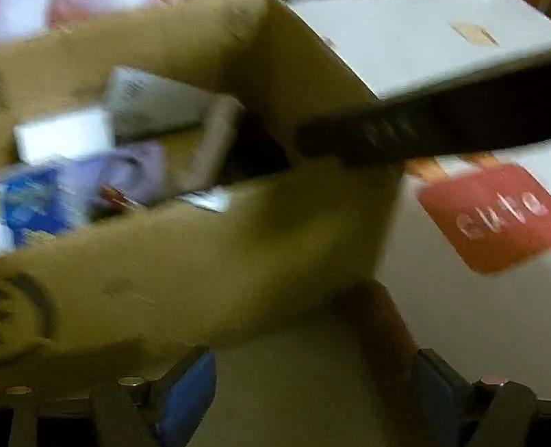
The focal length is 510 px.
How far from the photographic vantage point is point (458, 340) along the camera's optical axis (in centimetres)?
23.9

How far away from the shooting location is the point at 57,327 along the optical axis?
16.7 centimetres

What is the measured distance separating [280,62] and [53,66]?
0.12m

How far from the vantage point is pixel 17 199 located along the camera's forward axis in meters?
0.21

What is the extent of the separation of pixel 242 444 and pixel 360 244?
0.10 meters

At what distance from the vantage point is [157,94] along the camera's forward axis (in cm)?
28.0

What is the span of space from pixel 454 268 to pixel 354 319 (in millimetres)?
69

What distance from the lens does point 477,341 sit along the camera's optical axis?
0.780 feet

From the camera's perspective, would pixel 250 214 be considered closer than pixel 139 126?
Yes

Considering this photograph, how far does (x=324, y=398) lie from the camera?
0.22 m

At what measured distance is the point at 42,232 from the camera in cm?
20.6

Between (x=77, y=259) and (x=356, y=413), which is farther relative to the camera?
(x=356, y=413)

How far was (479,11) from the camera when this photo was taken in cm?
51.4

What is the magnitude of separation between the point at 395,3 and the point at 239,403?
459 millimetres

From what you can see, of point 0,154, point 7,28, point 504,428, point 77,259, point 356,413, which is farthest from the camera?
point 7,28

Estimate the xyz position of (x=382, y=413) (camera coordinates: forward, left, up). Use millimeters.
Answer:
(211, -46, -83)

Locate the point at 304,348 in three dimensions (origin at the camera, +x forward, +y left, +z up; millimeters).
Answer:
(232, -13, -57)
